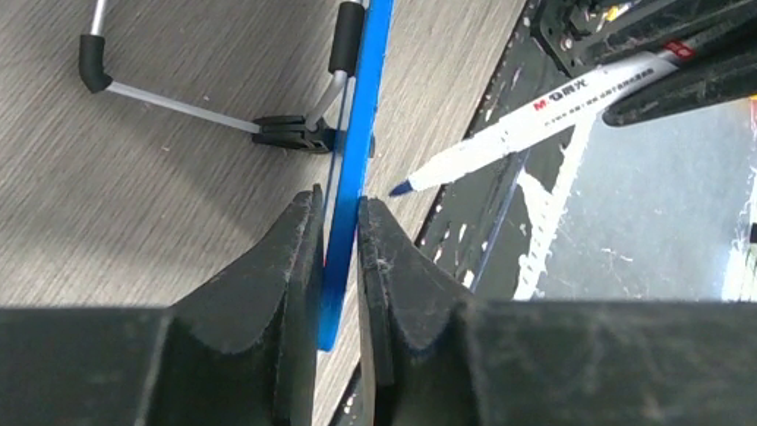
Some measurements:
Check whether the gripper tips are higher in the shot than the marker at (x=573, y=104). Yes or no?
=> No
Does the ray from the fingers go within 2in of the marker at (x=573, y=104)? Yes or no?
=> No
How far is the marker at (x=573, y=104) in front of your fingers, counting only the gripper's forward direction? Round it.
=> Approximately 3cm
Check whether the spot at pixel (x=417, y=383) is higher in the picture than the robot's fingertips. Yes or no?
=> No
